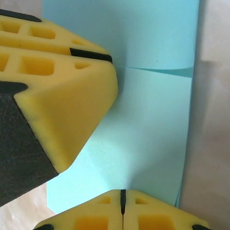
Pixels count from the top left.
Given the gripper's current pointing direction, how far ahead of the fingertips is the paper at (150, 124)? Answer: For the fingertips to be even with the paper at (150, 124), the arm must advance 6 mm.
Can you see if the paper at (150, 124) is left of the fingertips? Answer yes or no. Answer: No.
